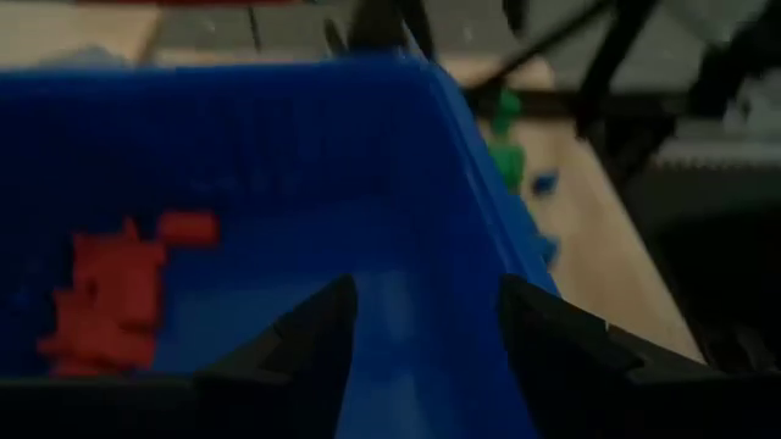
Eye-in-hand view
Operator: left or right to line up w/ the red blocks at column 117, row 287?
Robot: Should be left.
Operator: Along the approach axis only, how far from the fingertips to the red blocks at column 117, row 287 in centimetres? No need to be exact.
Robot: Still 26 cm.
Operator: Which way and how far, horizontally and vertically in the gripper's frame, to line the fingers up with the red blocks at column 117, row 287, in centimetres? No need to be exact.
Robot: It's 30 cm to the left and 15 cm down in the gripper's frame.
